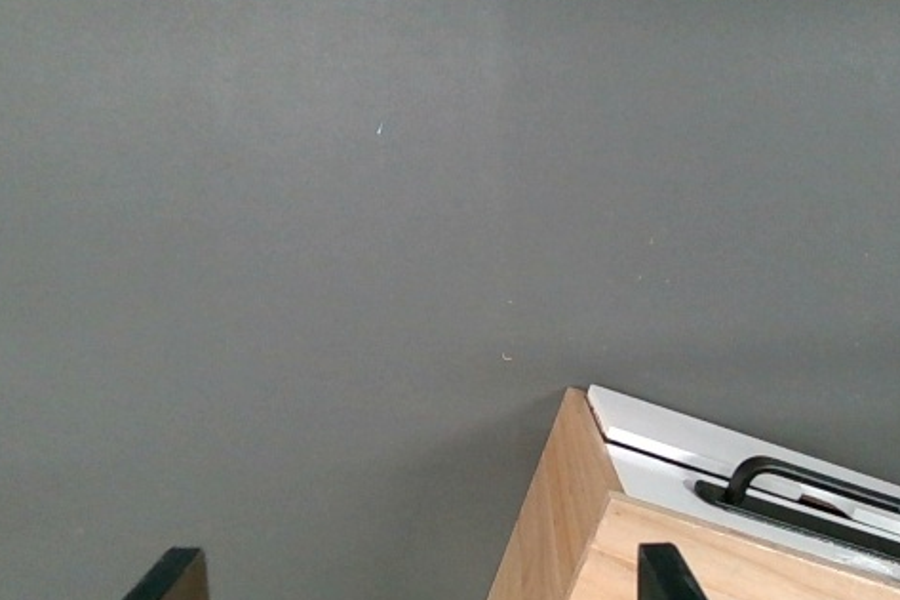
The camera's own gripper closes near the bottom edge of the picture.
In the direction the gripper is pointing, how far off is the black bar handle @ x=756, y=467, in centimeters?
About 27.6 cm, forward only.
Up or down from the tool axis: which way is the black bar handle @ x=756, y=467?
The gripper should go down.
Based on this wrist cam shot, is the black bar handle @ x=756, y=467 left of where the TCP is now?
No.
